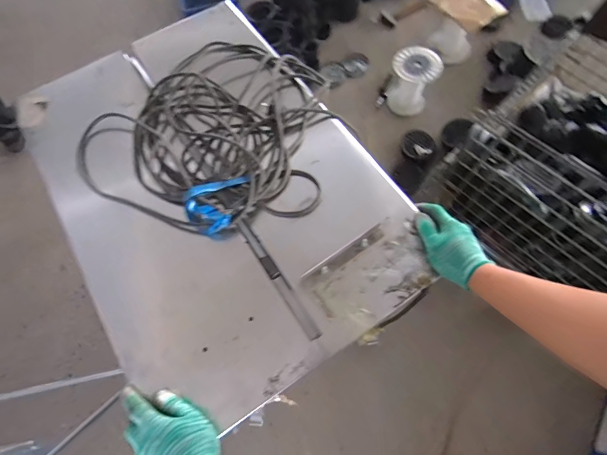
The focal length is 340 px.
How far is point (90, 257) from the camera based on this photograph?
551 mm

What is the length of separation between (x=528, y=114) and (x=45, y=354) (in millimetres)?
1906

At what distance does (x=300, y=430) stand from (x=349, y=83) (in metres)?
1.378

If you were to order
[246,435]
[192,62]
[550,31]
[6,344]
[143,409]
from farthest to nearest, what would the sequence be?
[550,31], [6,344], [246,435], [192,62], [143,409]

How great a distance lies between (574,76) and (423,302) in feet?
3.211

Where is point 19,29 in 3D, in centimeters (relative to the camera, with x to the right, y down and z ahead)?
(-161.0, -112.5, 191.6)

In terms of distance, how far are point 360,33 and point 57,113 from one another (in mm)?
1502

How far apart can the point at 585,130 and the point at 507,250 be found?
47.4 centimetres

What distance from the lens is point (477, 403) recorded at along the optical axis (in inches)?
43.65

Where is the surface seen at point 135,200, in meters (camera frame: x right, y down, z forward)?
(-0.298, -0.047, 0.600)

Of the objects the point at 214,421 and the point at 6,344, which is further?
the point at 6,344

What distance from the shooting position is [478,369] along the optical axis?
1127 mm

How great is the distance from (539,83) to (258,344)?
138.6 centimetres

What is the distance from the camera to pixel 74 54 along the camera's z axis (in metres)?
2.082

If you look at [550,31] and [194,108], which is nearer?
[194,108]

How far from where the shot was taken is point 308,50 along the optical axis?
1.362m

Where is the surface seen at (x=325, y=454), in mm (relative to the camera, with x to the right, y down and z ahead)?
(69, 725, 1081)

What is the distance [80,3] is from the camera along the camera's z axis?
81.15 inches

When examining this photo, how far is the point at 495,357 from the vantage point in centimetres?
111.0

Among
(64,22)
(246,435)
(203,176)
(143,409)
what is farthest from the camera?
(64,22)

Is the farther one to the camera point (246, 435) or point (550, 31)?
point (550, 31)

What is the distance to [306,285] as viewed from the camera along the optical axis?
20.84 inches

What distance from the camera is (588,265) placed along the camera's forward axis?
84.0cm
